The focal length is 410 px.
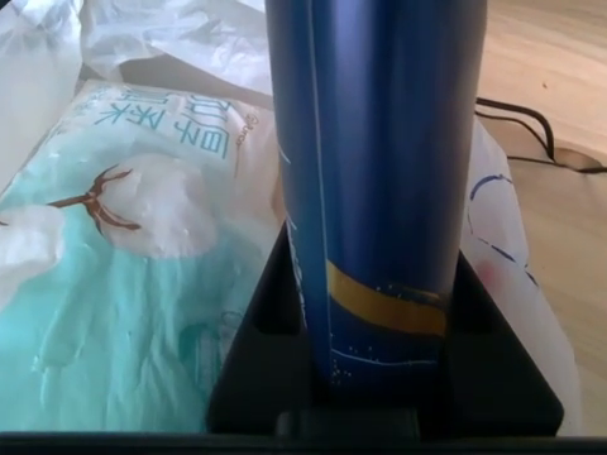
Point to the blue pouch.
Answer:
(377, 164)

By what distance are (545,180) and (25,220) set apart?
0.352 meters

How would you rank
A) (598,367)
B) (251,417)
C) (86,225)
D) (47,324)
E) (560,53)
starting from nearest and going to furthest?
(251,417)
(47,324)
(86,225)
(598,367)
(560,53)

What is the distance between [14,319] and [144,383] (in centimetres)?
3.5

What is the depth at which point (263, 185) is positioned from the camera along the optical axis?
0.203 m

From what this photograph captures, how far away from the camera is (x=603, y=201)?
0.316m

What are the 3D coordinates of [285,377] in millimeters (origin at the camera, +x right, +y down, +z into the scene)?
(-3, 26, 72)

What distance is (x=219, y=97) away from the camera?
0.717 feet

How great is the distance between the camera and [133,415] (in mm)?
89

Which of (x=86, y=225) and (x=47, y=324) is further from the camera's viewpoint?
(x=86, y=225)

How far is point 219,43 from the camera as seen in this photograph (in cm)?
19.9

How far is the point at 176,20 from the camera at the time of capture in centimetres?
19.8

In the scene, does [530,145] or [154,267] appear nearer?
[154,267]

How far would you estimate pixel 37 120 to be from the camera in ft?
0.581

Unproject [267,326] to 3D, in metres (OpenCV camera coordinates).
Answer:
(-0.007, 0.020, 0.084)

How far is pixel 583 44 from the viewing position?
0.347 m

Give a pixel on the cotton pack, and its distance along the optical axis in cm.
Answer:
(116, 253), 11.3 cm

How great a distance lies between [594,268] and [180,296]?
0.261 meters

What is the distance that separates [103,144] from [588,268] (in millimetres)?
277
